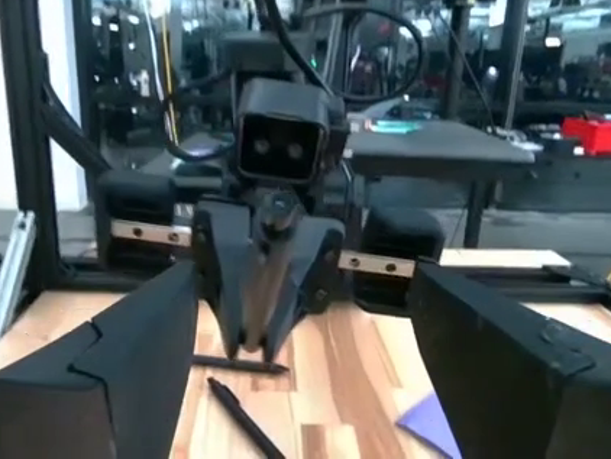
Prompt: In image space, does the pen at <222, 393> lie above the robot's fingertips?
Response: No.

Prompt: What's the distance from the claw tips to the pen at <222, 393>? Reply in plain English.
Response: It measures 354mm.

